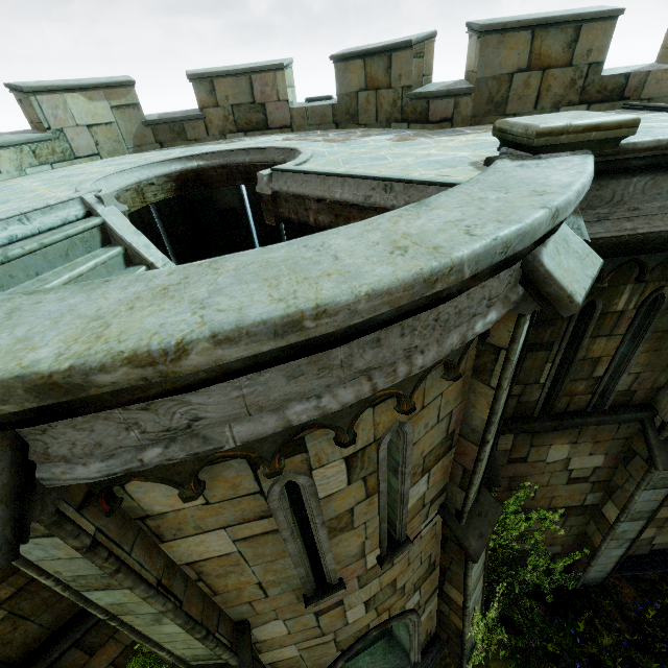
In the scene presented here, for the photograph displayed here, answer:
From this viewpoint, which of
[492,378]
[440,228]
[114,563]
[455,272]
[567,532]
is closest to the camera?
[455,272]

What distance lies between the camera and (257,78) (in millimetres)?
8219

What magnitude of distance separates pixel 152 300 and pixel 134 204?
569cm

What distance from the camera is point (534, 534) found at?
8.10 metres

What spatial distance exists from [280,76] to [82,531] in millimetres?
9655

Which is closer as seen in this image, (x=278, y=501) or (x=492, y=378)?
(x=278, y=501)

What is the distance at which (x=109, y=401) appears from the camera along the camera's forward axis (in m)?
1.43

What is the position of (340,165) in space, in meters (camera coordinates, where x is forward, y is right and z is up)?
(4.52, 0.09, 2.28)

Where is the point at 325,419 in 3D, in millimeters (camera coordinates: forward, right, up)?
(2332, -62, -594)

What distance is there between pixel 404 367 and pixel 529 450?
6.06 meters

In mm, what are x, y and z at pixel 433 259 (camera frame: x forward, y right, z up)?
(1653, 493, 369)

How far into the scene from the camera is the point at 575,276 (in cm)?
255

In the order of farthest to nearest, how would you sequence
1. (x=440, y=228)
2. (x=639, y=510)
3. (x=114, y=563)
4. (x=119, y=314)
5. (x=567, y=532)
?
(x=567, y=532), (x=639, y=510), (x=114, y=563), (x=440, y=228), (x=119, y=314)

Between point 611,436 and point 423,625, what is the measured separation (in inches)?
217

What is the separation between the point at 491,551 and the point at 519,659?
6.68 feet

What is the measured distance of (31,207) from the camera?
3723 mm

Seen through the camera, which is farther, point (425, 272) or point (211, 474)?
point (211, 474)

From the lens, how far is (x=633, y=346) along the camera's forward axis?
5289mm

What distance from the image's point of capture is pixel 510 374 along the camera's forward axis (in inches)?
142

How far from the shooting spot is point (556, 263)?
2.52 meters

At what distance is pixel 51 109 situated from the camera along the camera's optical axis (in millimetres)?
6941

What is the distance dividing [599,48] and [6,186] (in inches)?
420

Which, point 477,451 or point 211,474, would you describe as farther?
point 477,451
